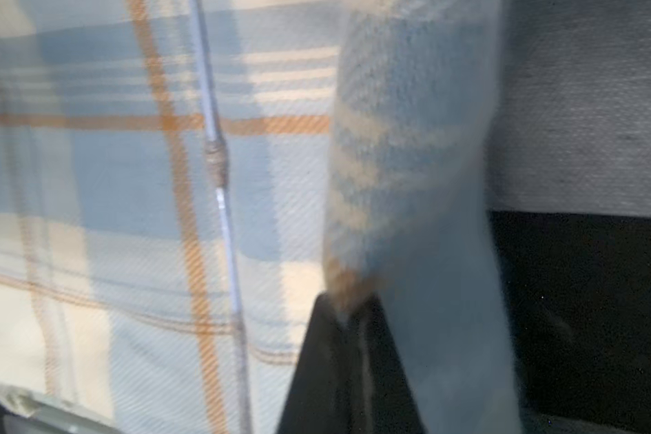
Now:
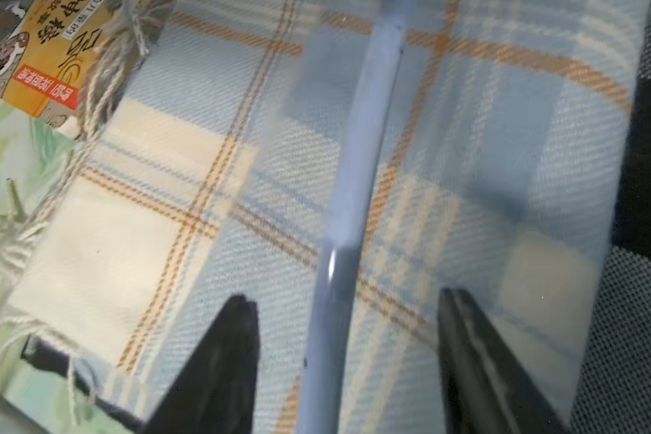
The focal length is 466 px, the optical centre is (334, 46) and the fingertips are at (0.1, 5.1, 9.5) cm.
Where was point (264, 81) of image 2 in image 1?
[16, 157]
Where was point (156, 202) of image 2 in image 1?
[9, 279]
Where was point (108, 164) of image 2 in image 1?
out of view
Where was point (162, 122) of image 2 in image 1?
out of view
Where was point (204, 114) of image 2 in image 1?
out of view
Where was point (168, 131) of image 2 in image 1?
out of view
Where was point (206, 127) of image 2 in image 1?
[2, 210]
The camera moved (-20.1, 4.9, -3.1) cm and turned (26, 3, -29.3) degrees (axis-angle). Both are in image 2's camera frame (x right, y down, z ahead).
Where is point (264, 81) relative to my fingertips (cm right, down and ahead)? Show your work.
Same point in image 1: (16, 157)
Lens distortion: small
With the camera's turn undone = (16, 157) rotated by (-26, -3, 29.3) degrees = (-146, 191)
Parallax in x = -146 - 264 = -410 px
Pixels from centre = -146 - 334 = -480 px
Depth = (focal length * move right - pixels from centre * move ahead) / parallax = (466 * (-20.1) - (-480) * (-3.1)) / (-410) = (-9366.6 - 1488) / (-410) = -10854.6 / (-410) = 26.5 cm
Right of the camera = (x - centre x) * depth / focal length = (264 - 334) * 26.5 / 466 = -4.0 cm
Down from the camera = (y - centre y) * depth / focal length = (81 - 46) * 26.5 / 466 = 2.0 cm
From the fingertips = (right, down, depth) - fingertips = (-4.0, 2.0, 26.5) - (0.1, 5.1, 9.5) = (-4.1, -3.1, 17.0) cm
Between the fingers? no
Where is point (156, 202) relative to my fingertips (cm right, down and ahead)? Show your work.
Same point in image 1: (9, 279)
Lens distortion: small
With the camera's turn undone = (9, 279) rotated by (-26, -3, 29.3) degrees = (-306, 338)
Parallax in x = -306 - 156 = -462 px
Pixels from centre = -306 - 334 = -640 px
Depth = (focal length * move right - pixels from centre * move ahead) / parallax = (466 * (-20.1) - (-640) * (-3.1)) / (-462) = (-9366.6 - 1984) / (-462) = -11350.6 / (-462) = 24.6 cm
Right of the camera ~ -9.5 cm
Down from the camera ~ 7.7 cm
From the fingertips = (right, down, depth) - fingertips = (-9.5, 7.7, 24.6) - (0.1, 5.1, 9.5) = (-9.6, 2.6, 15.1) cm
Between the fingers? no
